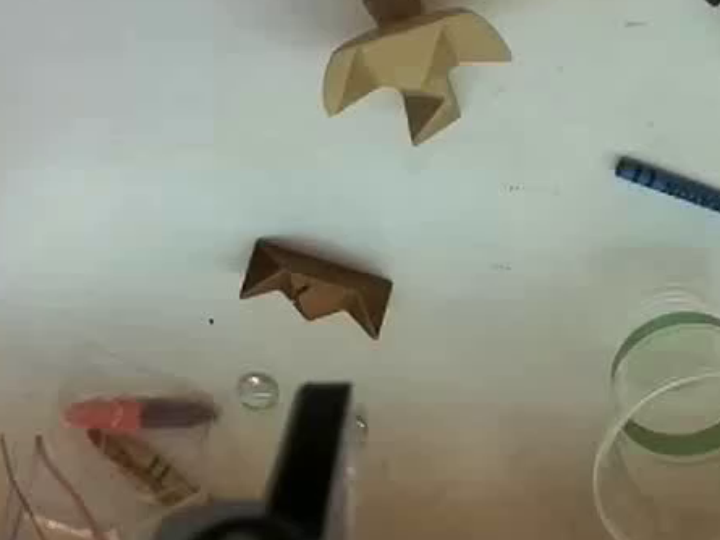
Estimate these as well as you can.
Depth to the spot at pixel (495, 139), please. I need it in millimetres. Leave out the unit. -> 501
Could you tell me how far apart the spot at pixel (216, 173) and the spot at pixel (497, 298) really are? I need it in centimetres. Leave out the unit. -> 13.6
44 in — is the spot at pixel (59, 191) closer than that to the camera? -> Yes.
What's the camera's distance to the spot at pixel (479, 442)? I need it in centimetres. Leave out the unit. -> 56.8
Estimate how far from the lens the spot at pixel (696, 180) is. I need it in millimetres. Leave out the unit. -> 502
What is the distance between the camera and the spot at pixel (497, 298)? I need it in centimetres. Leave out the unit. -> 53.3
